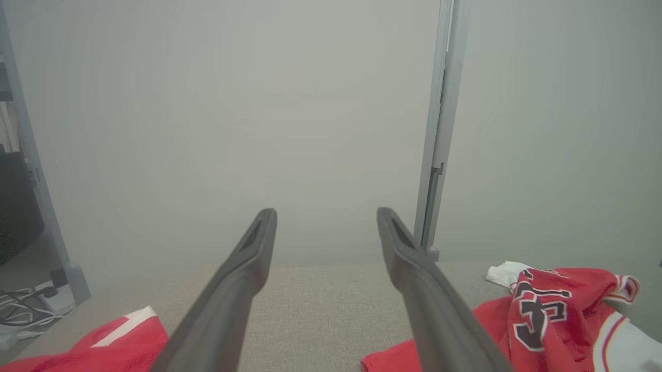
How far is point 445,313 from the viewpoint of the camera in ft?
0.198

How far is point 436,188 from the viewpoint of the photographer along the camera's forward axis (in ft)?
2.307

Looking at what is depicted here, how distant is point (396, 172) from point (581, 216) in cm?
62.0

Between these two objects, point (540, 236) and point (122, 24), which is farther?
point (540, 236)

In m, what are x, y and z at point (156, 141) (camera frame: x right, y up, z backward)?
(-0.404, 0.129, -0.582)

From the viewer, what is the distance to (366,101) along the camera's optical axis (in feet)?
2.000

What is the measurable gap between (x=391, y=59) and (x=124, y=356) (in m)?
0.674

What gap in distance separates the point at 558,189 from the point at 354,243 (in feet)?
2.026

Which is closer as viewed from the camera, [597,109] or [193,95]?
[193,95]

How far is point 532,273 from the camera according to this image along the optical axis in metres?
0.298

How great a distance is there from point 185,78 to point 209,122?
10.3cm

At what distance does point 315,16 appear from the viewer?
1.788 feet

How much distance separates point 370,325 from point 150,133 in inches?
24.21

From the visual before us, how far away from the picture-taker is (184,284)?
38.8cm

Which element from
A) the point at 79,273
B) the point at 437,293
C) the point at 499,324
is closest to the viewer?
the point at 437,293

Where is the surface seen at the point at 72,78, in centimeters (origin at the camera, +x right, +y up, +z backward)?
(-56.2, 25.9, -52.1)

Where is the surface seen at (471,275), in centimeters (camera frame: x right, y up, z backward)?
(23.0, -12.8, -41.3)

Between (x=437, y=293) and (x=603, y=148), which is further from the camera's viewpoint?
(x=603, y=148)

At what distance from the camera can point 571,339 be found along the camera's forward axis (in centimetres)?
24.7

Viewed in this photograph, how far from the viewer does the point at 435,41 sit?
0.585 meters

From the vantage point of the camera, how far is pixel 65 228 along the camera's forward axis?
2.015 feet

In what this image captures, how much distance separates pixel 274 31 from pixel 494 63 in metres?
0.527

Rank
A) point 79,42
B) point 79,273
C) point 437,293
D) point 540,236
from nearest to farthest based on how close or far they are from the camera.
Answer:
point 437,293
point 79,42
point 79,273
point 540,236
